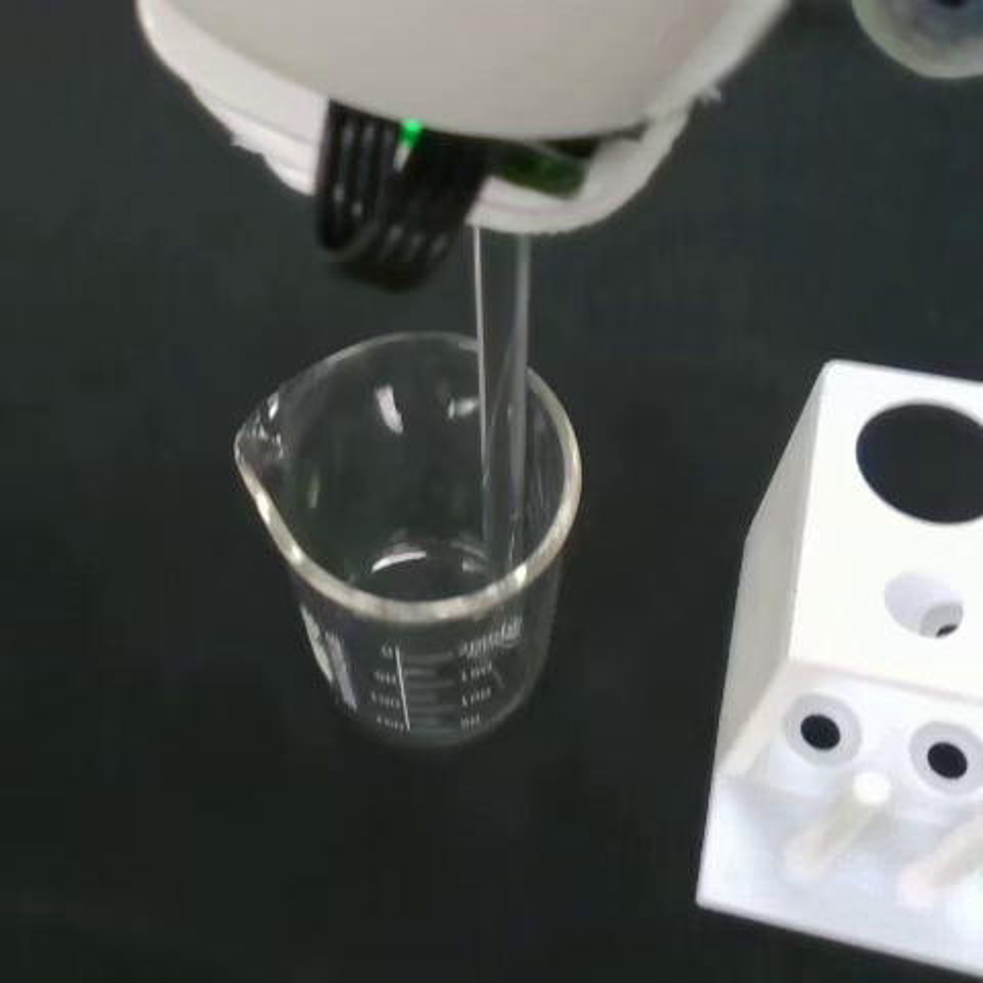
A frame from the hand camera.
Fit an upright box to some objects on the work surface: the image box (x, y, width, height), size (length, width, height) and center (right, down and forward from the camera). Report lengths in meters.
1. clear glass beaker: [236, 334, 344, 413]; [0.068, 0.065, 0.099]; [-0.017, 0.018, 0.306] m

